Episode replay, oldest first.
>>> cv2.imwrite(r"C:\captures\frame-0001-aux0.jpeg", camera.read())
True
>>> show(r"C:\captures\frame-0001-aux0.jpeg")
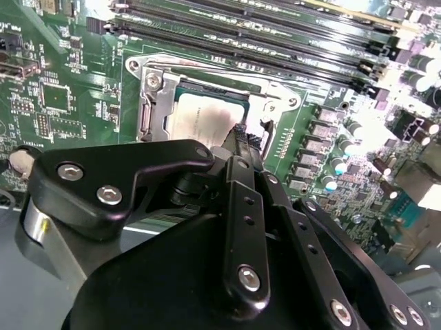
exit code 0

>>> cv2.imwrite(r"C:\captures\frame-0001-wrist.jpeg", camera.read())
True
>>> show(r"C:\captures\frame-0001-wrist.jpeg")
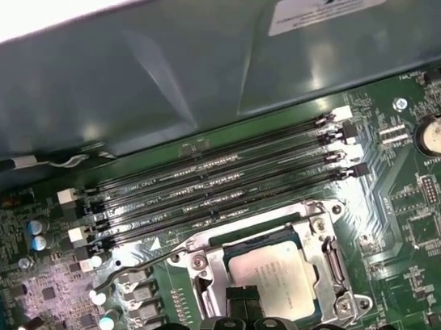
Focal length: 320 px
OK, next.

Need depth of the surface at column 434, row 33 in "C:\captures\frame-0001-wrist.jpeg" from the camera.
12 cm.
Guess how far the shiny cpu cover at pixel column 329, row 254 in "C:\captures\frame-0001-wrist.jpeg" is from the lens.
Its depth is about 17 cm.
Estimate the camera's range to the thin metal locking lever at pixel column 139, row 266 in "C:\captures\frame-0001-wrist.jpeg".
Roughly 18 cm from the viewpoint.
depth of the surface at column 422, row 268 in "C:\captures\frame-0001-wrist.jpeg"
It's roughly 18 cm from the lens.
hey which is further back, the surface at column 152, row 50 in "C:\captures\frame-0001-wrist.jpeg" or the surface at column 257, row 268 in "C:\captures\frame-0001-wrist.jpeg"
The farther one is the surface at column 257, row 268 in "C:\captures\frame-0001-wrist.jpeg".
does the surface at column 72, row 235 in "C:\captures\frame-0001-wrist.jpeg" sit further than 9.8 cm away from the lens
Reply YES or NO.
YES
